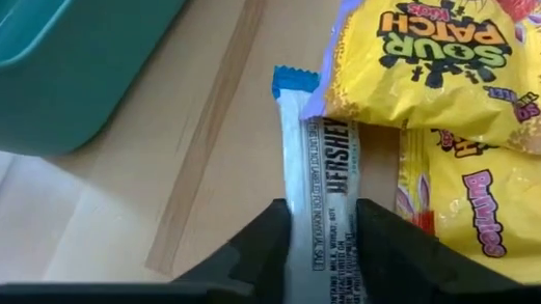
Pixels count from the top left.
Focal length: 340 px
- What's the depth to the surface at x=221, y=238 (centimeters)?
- 12.4 cm
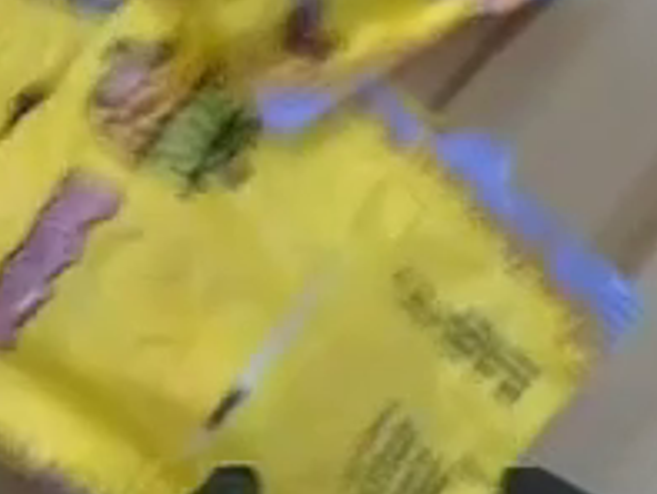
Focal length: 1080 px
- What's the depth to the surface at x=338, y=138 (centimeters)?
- 14.9 cm
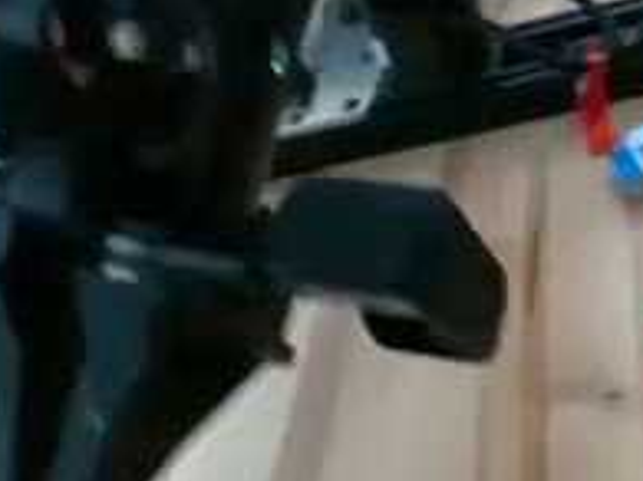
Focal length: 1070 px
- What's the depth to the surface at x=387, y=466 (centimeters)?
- 35.9 cm
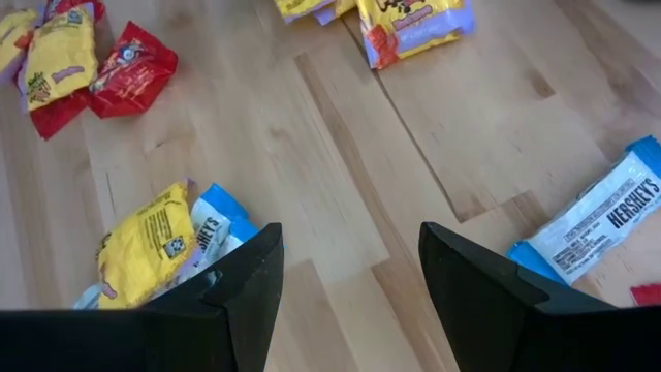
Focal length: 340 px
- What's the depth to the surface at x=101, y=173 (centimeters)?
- 25.5 cm
